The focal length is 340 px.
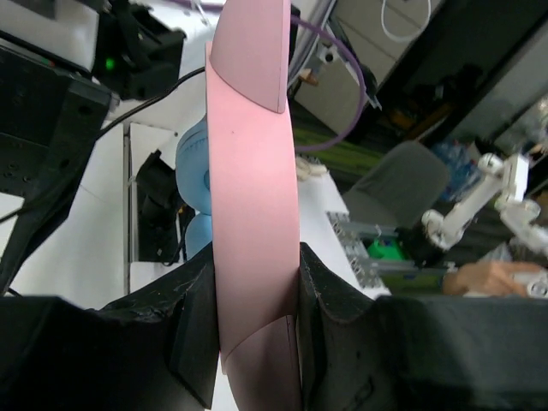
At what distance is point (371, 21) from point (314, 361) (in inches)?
145.18

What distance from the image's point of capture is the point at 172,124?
83.4 cm

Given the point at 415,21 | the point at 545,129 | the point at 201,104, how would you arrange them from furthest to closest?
the point at 545,129
the point at 415,21
the point at 201,104

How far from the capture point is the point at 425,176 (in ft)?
5.892

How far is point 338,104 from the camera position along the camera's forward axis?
3.497 meters

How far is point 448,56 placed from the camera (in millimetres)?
3457

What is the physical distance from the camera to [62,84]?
17.7 cm

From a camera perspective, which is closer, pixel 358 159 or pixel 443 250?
pixel 443 250

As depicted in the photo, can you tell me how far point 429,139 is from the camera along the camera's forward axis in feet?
13.632

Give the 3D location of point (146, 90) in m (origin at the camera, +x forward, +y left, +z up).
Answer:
(0.296, 0.113, 0.105)

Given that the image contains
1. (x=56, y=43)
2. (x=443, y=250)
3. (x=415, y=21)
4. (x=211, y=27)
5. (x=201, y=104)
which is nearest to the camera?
(x=56, y=43)

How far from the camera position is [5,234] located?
497 mm

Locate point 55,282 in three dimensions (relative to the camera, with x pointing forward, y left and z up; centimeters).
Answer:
(48.4, 31.8, -10.8)

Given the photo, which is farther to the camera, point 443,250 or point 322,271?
point 443,250

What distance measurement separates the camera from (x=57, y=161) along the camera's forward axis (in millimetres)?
184

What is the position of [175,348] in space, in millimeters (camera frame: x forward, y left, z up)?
(69, 21, -29)

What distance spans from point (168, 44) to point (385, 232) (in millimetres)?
804

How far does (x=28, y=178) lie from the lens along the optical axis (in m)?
0.210

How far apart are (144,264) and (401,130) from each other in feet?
14.618

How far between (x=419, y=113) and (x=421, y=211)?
290.5 cm

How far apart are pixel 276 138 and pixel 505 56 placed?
4.470m

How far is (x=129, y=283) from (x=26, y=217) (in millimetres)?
384

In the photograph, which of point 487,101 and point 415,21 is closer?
point 415,21
